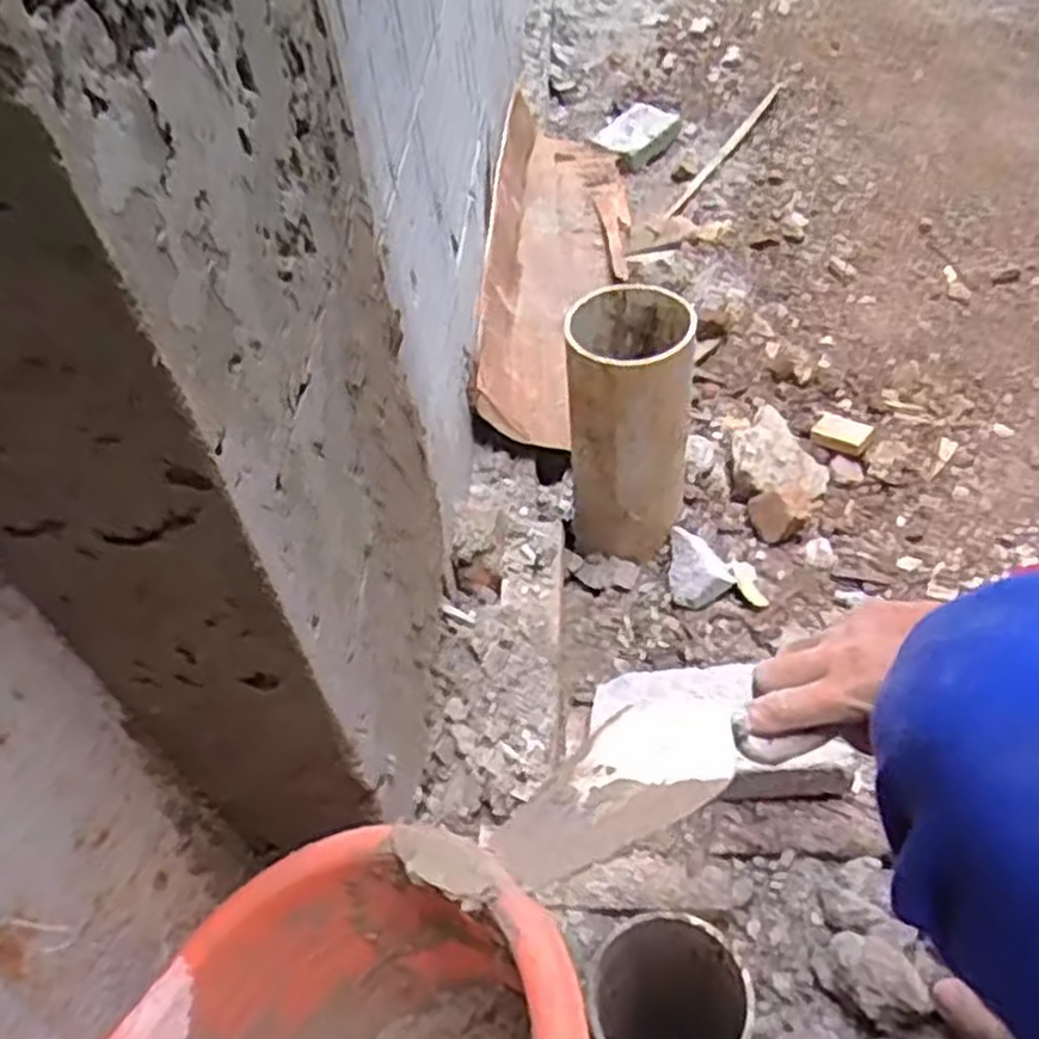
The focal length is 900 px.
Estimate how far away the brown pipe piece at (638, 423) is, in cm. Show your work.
Edges: (633, 284), (611, 556)
Real span ≈ 26.9 cm
Apparent span = √((633 - 611)² + (556 - 284)²) = 273 px
Distance from the camera = focal length · real span / apparent span = 900 · 26.9 / 273 = 88.7 cm
